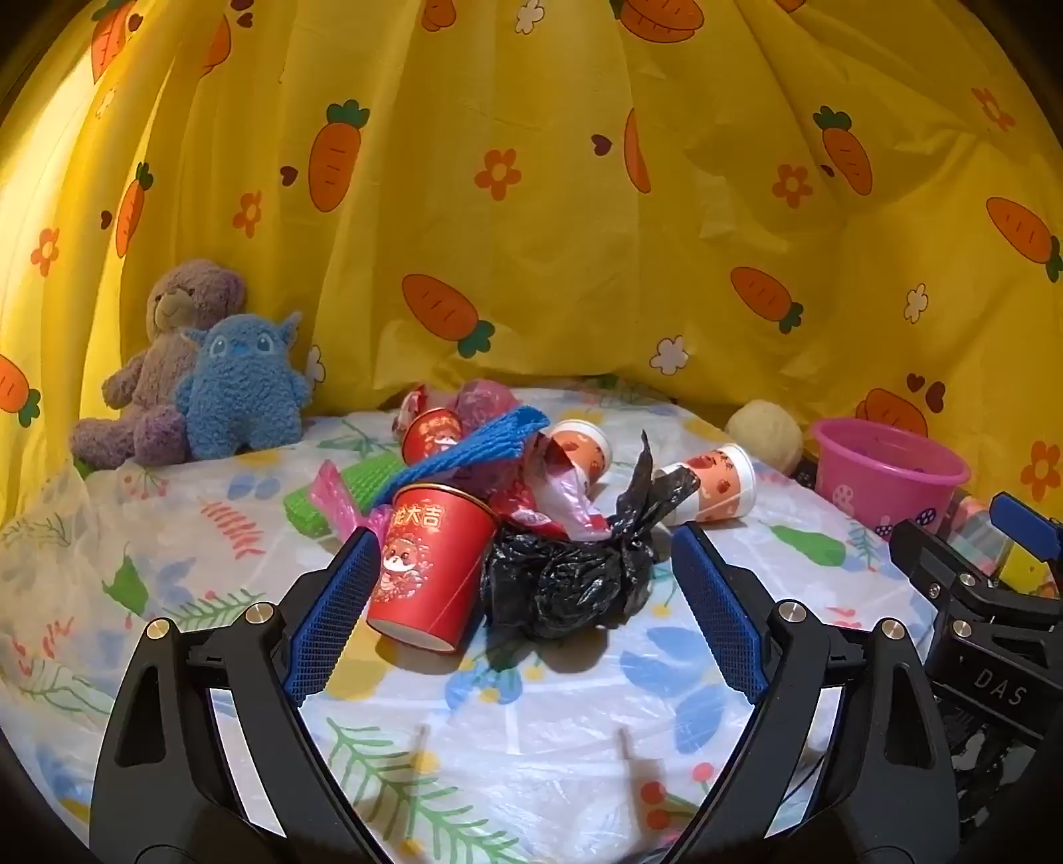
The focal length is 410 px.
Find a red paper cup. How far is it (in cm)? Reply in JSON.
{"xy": [433, 430], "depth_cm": 38.0}
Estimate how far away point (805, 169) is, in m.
0.466
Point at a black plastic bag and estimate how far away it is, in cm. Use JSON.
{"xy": [540, 586], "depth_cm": 20.4}
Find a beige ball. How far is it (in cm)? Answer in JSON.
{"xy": [758, 427], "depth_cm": 55.5}
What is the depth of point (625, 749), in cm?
14.7
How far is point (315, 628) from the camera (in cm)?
7.0
